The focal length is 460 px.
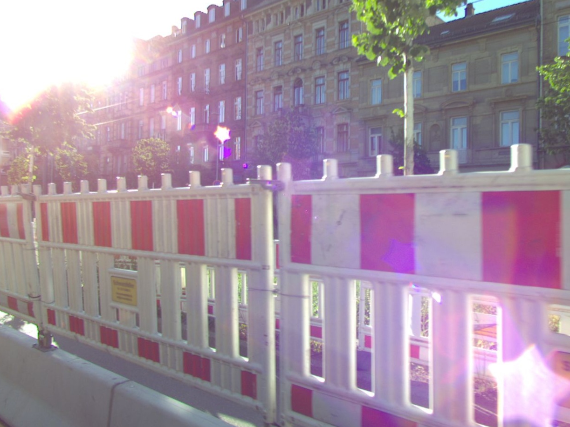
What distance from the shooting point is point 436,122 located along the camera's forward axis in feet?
97.7

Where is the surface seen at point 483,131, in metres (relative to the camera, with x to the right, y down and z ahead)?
(12.02, -4.82, 27.81)

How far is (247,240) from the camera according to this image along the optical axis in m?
17.9

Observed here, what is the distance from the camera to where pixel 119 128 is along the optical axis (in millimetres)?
56520

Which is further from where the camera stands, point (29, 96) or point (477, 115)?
point (477, 115)

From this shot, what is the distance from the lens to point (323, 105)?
35.8m

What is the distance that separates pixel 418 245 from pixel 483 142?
54.0 ft

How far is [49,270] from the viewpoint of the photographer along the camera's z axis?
8.37 m

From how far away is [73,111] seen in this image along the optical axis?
39.0 ft

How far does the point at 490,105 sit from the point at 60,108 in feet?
80.2

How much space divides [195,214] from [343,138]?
18690 mm

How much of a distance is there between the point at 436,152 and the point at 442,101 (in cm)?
322

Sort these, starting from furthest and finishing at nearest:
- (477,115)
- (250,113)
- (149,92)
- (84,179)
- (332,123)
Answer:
(250,113) > (332,123) > (84,179) > (477,115) > (149,92)

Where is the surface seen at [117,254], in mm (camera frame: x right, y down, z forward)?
(-2271, 531, 6353)

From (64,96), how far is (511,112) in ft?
81.1

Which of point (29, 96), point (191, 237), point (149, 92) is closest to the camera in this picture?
point (149, 92)

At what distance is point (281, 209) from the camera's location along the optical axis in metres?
38.5

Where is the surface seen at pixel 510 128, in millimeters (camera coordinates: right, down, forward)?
(13286, -4881, 27042)

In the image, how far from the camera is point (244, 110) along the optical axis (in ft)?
138

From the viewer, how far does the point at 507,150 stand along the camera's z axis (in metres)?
26.8

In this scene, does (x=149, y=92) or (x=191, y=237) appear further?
(x=191, y=237)

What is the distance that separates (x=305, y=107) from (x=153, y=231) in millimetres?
18703

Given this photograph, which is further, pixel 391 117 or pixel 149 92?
pixel 391 117
